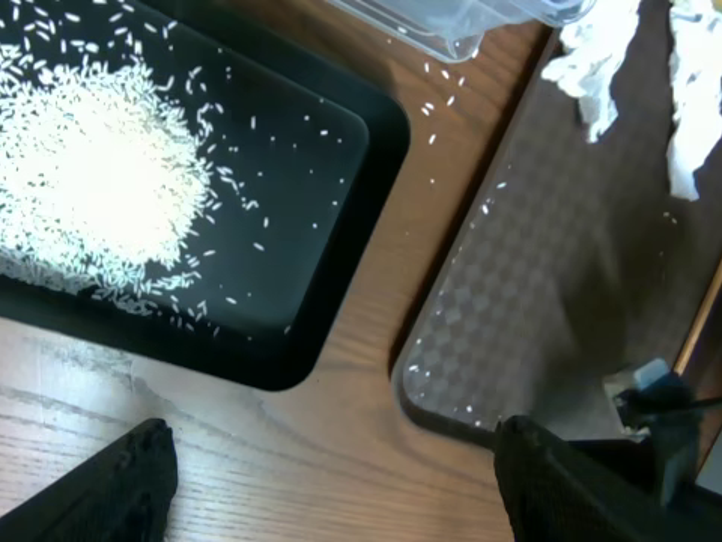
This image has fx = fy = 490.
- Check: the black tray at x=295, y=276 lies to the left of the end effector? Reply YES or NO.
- YES
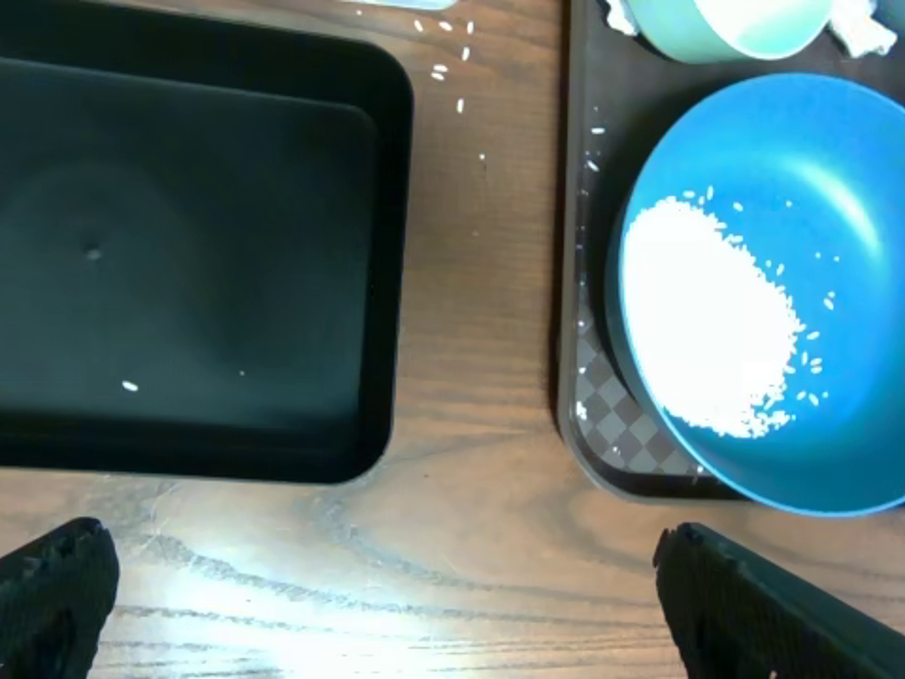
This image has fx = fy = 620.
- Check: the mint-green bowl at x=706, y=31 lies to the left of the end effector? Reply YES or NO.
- NO
